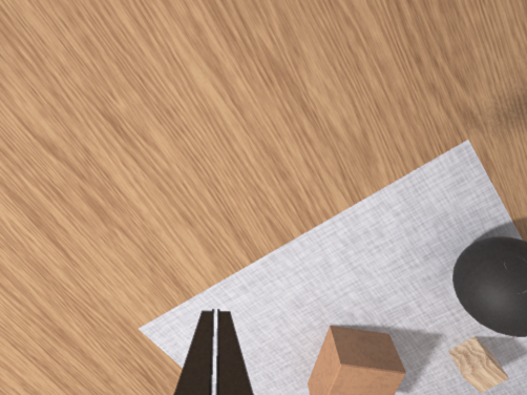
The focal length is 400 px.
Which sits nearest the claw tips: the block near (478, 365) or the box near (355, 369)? the box
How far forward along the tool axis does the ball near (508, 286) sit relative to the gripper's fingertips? 0.076 metres
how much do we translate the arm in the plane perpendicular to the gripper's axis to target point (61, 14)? left: 0.081 metres and up: 0.088 metres
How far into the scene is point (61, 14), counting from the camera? 0.206 metres
